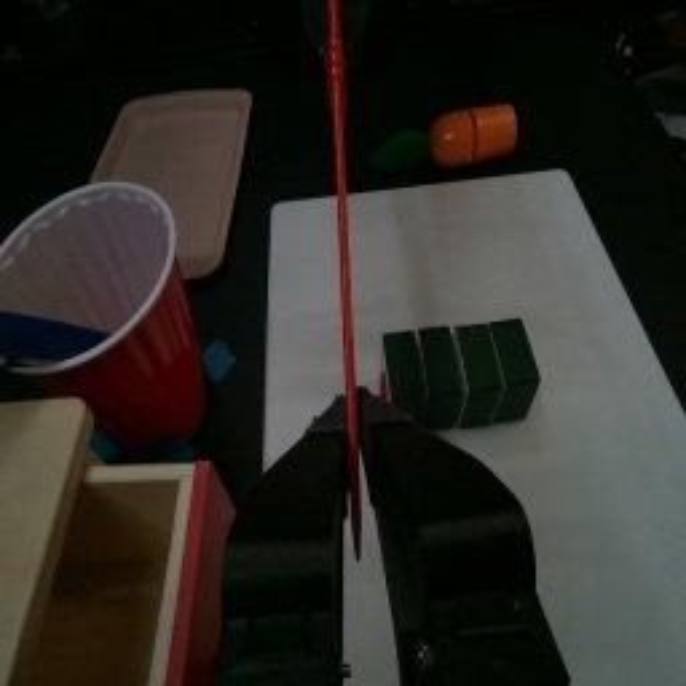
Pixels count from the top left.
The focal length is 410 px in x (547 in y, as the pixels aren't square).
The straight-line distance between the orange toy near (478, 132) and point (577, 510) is 28.7 centimetres.
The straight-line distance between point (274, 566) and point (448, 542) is 3.0 centimetres.
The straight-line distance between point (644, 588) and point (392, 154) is 34.7 centimetres.
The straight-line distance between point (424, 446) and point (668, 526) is 24.9 centimetres.
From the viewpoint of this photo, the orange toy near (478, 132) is 41.7 centimetres away.
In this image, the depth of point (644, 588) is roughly 23.9 centimetres.
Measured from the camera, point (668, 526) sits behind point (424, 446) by 15.7 centimetres.
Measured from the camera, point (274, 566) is 7.0 centimetres away.
